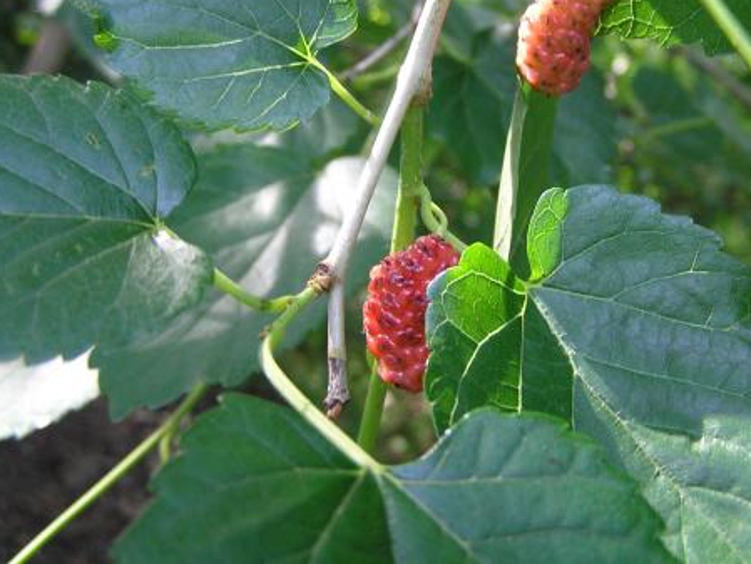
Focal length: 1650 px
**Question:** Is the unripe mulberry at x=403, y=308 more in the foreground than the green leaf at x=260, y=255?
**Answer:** Yep.

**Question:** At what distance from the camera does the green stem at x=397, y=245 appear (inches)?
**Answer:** 9.8

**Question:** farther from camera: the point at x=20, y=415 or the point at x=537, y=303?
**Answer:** point at x=20, y=415

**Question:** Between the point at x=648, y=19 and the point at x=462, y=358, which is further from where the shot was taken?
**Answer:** point at x=648, y=19

